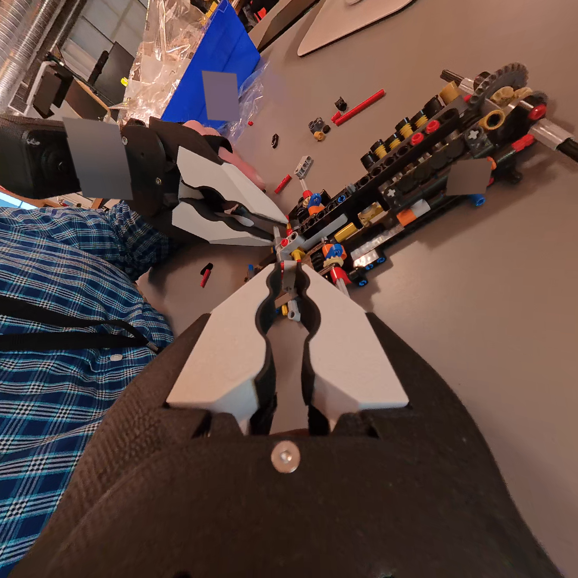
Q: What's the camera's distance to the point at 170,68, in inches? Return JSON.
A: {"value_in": 19.0}
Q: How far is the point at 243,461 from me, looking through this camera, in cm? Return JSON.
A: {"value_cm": 4.9}
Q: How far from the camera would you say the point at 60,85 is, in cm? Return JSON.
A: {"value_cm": 144.5}
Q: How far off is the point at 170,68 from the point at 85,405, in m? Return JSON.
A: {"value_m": 0.607}
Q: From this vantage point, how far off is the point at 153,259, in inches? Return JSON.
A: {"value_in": 17.2}
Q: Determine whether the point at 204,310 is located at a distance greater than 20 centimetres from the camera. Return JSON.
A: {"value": true}
